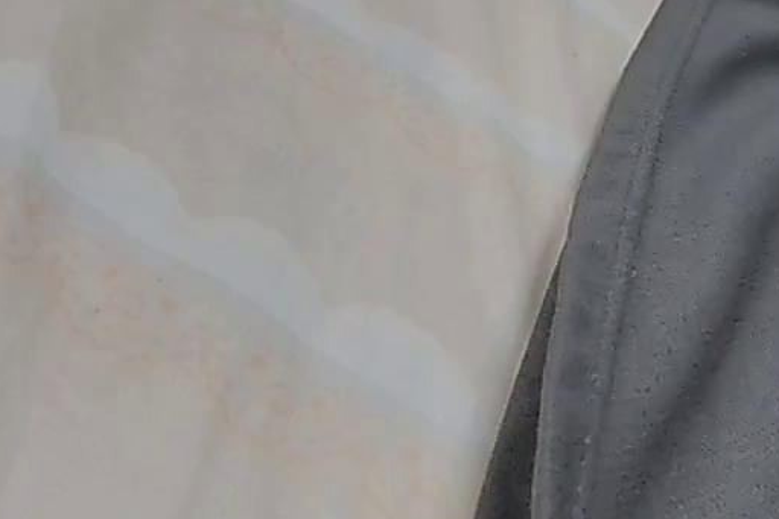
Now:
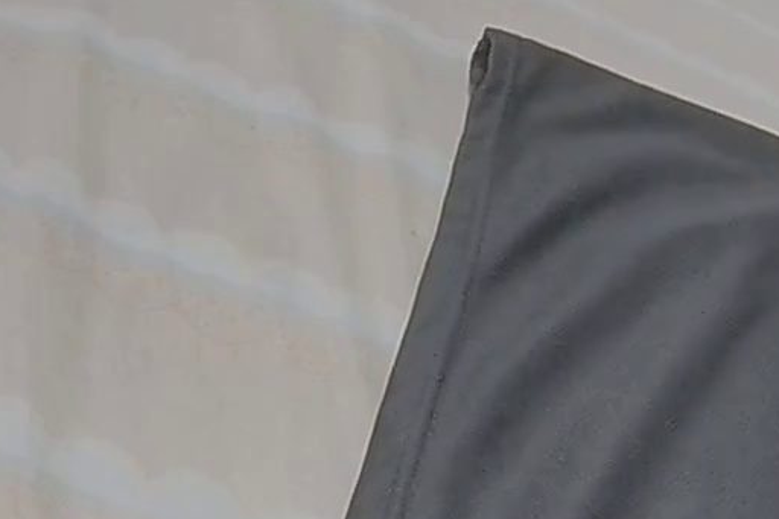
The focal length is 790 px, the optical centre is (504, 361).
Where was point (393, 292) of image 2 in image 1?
[548, 104]
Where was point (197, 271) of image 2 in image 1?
[309, 6]
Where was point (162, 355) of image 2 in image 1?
[245, 77]
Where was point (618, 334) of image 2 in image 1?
out of view
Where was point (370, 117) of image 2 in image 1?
out of view
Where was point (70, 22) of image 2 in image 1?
out of view
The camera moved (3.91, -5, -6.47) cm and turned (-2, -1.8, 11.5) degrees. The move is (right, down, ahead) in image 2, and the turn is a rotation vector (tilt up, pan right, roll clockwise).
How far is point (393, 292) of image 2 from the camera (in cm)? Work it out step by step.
Same point in image 1: (548, 104)
Lens distortion: small
Corrected for the turn = (548, 104) rotated by (2, 1.8, -11.5) degrees = (518, 67)
Shift in y = 67 − 292 = -225 px
Pixels from centre = 67 − 361 = -294 px
Depth = (focal length × move down − pixels from centre × move ahead) / shift = (790 × (-5) − (-294) × (-6.47)) / (-225) = (-3950 − 1902.18) / (-225) = -5852.18 / (-225) = 26.0 cm
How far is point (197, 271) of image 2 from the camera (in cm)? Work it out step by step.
Same point in image 1: (309, 6)
Lens distortion: too large to triangulate
Depth by eye ≈ 23.4 cm
